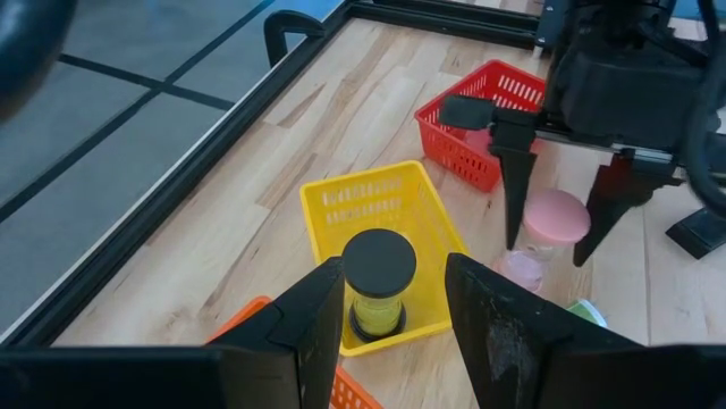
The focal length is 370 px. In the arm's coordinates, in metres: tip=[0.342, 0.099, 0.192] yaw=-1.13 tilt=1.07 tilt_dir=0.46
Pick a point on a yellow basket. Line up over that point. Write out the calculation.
Yellow basket: at (339, 205)
Going straight down, the gripper lands: below the image
Error right in the image ≈ -0.041 m
Error up in the image ≈ 0.172 m
Image right, in the arm's axes = (cos(yaw), sin(yaw)) = (cos(-1.13), sin(-1.13)) = (0.427, -0.904)
Image up, in the arm's axes = (-sin(yaw), cos(yaw)) = (0.904, 0.427)
Move = error right × image right + error up × image up = -0.041 × (0.427, -0.904) + 0.172 × (0.904, 0.427) = (0.138, 0.111) m
Target = tip + move = (0.342, 0.099) + (0.138, 0.111) = (0.480, 0.210) m
Distance to move = √(0.138² + 0.111²) = 0.177 m
Lined up before the move (within 0.02 m)? 0.177 ≥ 0.02, so no
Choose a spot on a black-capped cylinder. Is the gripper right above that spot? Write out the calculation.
Black-capped cylinder: at (378, 283)
Going straight down, the gripper lands: below the image
Error right in the image ≈ -0.007 m
Error up in the image ≈ 0.052 m
Image right, in the arm's axes = (cos(yaw), sin(yaw)) = (cos(-1.13), sin(-1.13)) = (0.427, -0.904)
Image up, in the arm's axes = (-sin(yaw), cos(yaw)) = (0.904, 0.427)
Move = error right × image right + error up × image up = -0.007 × (0.427, -0.904) + 0.052 × (0.904, 0.427) = (0.044, 0.029) m
Target = tip + move = (0.342, 0.099) + (0.044, 0.029) = (0.386, 0.128) m
Distance to move = √(0.044² + 0.029²) = 0.053 m
Lined up (within 0.02 m)? 0.053 ≥ 0.02, so no
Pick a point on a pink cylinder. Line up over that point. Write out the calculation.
Pink cylinder: at (557, 216)
Going straight down, the gripper lands: below the image
Error right in the image ≈ 0.116 m
Error up in the image ≈ 0.101 m
Image right, in the arm's axes = (cos(yaw), sin(yaw)) = (cos(-1.13), sin(-1.13)) = (0.427, -0.904)
Image up, in the arm's axes = (-sin(yaw), cos(yaw)) = (0.904, 0.427)
Move = error right × image right + error up × image up = 0.116 × (0.427, -0.904) + 0.101 × (0.904, 0.427) = (0.141, -0.062) m
Target = tip + move = (0.342, 0.099) + (0.141, -0.062) = (0.483, 0.037) m
Distance to move = √(0.141² + (-0.062)²) = 0.154 m
Lined up before the move (within 0.02 m)? 0.154 ≥ 0.02, so no
